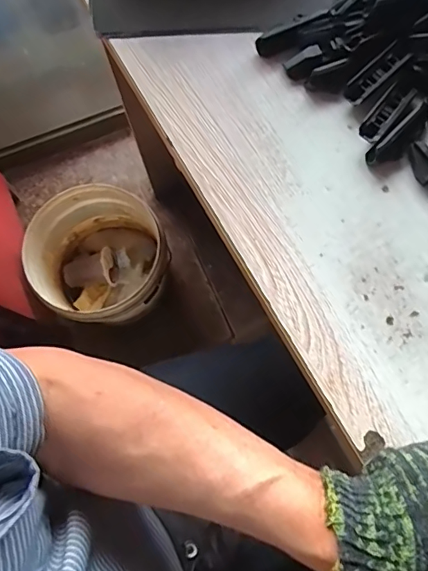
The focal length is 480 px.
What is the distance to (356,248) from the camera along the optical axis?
39.1cm

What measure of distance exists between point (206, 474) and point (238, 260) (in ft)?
0.544

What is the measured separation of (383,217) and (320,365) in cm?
13.8

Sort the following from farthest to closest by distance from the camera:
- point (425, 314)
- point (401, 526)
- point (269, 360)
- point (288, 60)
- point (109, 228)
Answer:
1. point (109, 228)
2. point (269, 360)
3. point (288, 60)
4. point (425, 314)
5. point (401, 526)

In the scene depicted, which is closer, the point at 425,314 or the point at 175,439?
the point at 175,439

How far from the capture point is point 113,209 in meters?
1.065

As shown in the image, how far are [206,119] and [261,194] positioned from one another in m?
0.086

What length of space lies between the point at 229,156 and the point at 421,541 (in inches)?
12.10

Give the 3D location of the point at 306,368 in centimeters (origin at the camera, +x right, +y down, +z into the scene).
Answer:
(7.1, 6.3, 37.2)

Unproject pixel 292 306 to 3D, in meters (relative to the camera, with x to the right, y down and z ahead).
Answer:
(0.062, 0.016, 0.382)

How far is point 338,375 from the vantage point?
36.7 centimetres

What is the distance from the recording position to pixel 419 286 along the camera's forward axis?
1.251 feet

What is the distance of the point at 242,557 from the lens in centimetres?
70.2

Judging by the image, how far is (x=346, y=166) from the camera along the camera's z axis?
40.6 cm

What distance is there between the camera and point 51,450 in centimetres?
32.0

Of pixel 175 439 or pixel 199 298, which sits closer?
pixel 175 439

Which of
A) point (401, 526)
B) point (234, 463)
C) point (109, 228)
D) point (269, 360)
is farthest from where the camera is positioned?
point (109, 228)

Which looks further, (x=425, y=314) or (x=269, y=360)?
(x=269, y=360)

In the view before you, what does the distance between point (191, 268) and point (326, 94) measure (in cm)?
75.8

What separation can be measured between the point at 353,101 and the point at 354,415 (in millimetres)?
267

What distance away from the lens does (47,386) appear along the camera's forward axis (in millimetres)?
313

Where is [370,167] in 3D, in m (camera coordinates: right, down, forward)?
(0.135, -0.102, 0.404)

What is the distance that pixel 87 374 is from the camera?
1.072 feet
